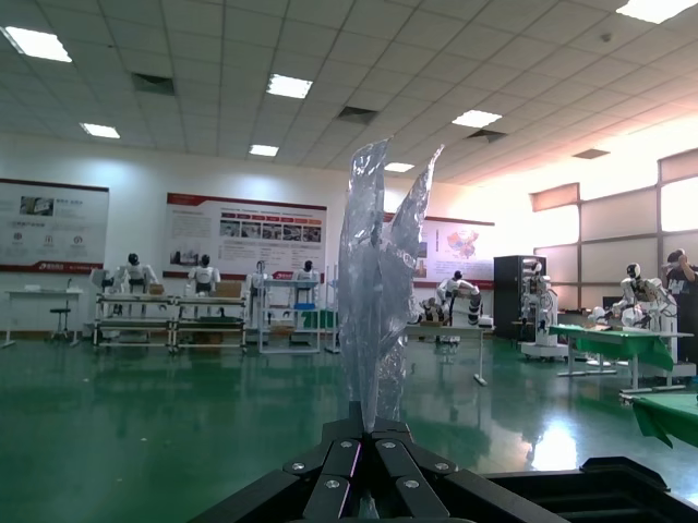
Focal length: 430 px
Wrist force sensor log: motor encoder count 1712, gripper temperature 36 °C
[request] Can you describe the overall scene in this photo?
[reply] A black gripper holds up a crumpled piece of clear plastic in a large room with a shiny green floor. Several white humanoid-looking robots stand at tables and workstations in the background, with information posters on the white wall behind them. Panel lights are set in the tiled ceiling, and bright windows are on the right.
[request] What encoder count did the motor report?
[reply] The motor reported an encoder count of 1712.
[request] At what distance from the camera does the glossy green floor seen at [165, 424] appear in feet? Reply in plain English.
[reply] The glossy green floor seen at [165, 424] sits about 10.8 ft away.
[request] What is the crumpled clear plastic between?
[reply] The gripper's black fingers
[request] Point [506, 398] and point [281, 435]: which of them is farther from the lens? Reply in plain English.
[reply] I think point [506, 398].
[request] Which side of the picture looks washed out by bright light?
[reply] The right side
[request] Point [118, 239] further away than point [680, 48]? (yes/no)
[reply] yes
